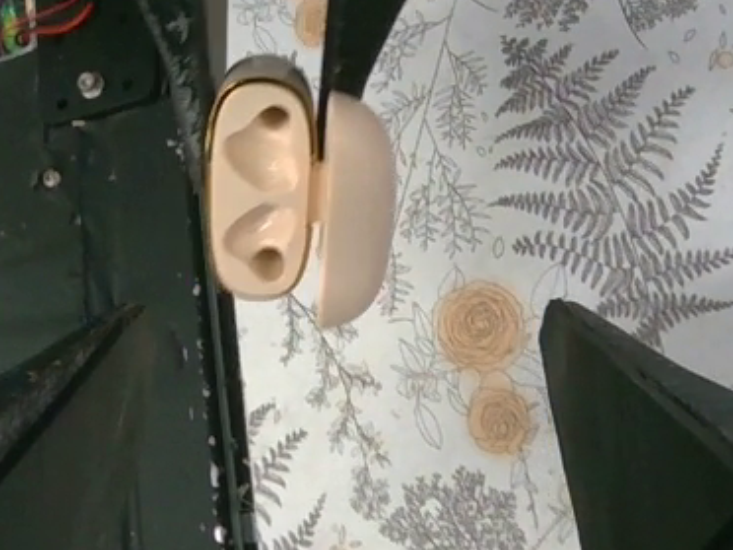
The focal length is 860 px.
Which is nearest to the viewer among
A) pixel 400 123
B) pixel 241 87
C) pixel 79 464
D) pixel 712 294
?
pixel 79 464

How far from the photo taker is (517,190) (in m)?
0.385

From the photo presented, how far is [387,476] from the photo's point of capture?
377mm

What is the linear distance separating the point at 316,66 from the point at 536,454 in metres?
0.213

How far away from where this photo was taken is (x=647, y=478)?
0.334 feet

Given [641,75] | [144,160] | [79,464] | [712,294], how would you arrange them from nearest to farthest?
1. [79,464]
2. [712,294]
3. [641,75]
4. [144,160]

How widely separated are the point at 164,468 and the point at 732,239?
10.74 inches

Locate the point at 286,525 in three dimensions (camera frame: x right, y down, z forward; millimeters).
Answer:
(-36, 110, 385)

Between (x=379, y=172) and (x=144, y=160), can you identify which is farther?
(x=144, y=160)

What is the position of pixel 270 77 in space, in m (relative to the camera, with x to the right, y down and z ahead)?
(-0.020, -0.041, 0.175)

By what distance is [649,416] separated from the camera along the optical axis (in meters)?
0.100

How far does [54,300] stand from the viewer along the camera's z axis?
0.433 m

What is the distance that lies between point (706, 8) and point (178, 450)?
31.5cm

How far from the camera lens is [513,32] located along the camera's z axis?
400mm

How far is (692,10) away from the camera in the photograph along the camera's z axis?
1.244 feet

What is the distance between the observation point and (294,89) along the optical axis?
0.176 metres

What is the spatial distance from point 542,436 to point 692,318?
7.9 cm

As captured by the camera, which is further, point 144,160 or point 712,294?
point 144,160

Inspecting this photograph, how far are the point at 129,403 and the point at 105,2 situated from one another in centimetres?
37.6

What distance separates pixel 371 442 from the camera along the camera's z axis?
382 millimetres

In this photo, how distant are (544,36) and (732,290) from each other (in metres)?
0.142

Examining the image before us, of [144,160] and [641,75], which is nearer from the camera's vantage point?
[641,75]

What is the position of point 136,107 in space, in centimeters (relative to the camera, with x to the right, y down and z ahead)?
(-12.2, -8.9, 44.5)
